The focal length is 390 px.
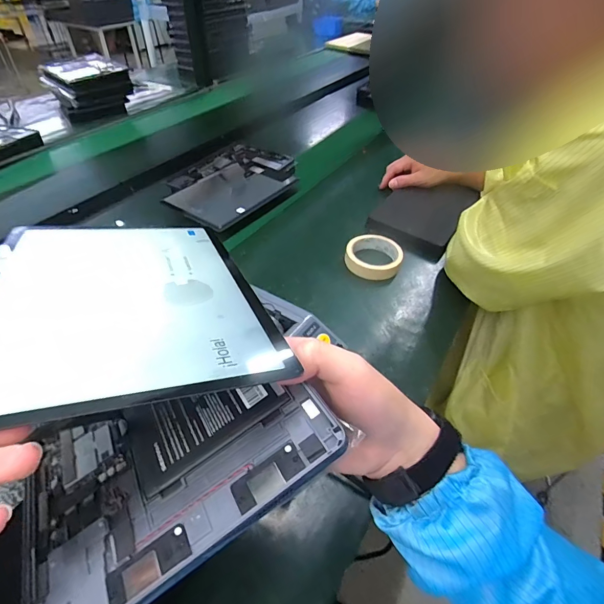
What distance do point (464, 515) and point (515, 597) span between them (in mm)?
68

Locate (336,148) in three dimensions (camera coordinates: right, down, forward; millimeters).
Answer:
(97, -428, 1089)

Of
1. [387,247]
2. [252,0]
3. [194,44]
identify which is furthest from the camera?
[252,0]

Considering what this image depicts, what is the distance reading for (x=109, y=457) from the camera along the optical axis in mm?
229

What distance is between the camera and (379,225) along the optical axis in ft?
2.46

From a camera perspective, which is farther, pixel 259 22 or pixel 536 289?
pixel 259 22

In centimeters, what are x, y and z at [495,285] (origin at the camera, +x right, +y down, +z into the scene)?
(26.4, -2.3, 53.0)

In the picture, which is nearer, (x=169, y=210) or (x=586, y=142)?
(x=586, y=142)

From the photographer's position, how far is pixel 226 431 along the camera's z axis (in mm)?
219

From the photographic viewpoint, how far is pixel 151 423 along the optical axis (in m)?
0.24

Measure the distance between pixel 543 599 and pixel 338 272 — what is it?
1.566 feet

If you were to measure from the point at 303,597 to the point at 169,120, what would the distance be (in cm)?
131.5

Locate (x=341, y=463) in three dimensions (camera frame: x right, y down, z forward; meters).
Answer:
(0.026, 0.104, 0.251)

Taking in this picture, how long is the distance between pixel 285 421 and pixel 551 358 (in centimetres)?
63.5

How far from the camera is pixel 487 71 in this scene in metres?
0.68

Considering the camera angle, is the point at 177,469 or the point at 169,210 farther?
the point at 169,210

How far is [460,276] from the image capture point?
597 mm

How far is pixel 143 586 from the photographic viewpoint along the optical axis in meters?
0.17

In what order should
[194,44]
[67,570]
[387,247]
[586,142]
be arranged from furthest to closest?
[194,44], [387,247], [586,142], [67,570]

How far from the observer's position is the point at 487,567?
23.6cm

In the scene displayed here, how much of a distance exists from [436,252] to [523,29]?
0.35 meters

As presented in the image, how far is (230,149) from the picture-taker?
3.131ft

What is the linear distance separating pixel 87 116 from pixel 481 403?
4.039ft
